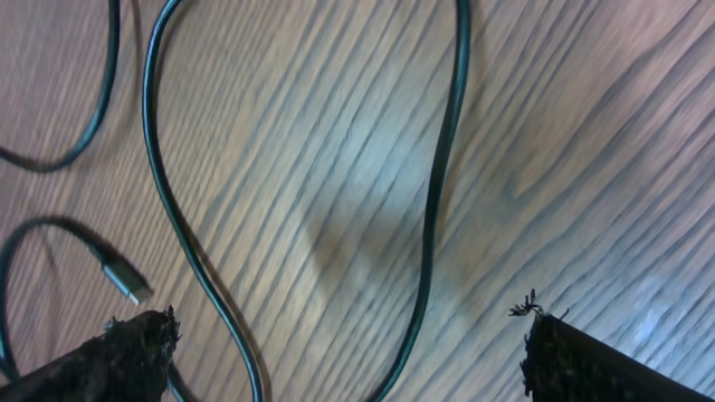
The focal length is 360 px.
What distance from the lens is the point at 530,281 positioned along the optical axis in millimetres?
154

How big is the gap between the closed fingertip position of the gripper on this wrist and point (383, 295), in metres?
0.08

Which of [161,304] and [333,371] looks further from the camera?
[161,304]

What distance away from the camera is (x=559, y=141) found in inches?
5.72

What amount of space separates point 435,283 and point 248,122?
0.12 m

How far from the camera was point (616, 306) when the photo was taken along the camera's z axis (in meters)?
0.15

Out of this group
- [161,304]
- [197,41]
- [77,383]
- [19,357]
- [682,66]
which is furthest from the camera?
[19,357]

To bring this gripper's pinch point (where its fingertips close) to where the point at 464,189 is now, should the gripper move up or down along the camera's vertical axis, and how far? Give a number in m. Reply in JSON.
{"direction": "up", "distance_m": 0.039}

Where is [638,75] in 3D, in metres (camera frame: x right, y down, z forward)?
(0.108, -0.047, 0.136)

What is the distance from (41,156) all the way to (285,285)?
0.552 feet

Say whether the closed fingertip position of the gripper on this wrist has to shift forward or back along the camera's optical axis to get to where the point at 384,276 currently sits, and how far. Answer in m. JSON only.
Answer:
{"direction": "forward", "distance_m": 0.074}

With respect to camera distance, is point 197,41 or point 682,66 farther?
point 197,41

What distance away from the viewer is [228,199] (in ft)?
0.61

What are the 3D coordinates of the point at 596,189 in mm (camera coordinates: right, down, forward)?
(97, -4, 144)

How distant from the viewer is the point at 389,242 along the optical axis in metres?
0.17

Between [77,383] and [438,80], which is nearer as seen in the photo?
[77,383]

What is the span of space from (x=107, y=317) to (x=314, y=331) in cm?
13.1

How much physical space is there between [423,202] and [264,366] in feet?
0.40

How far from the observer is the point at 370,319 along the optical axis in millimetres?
173

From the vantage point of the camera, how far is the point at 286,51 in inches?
6.64

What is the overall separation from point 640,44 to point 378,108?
0.10 meters

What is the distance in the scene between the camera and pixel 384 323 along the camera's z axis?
17.2 centimetres

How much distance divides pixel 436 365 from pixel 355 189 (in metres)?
0.09

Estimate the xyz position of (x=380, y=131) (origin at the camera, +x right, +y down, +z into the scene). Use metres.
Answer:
(0.012, -0.030, 0.162)

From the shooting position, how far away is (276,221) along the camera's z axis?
18.0 cm

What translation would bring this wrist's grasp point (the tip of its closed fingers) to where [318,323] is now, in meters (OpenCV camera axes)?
(-0.017, 0.027, 0.086)

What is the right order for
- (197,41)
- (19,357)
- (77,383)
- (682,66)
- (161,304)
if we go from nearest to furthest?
(77,383) → (682,66) → (197,41) → (161,304) → (19,357)
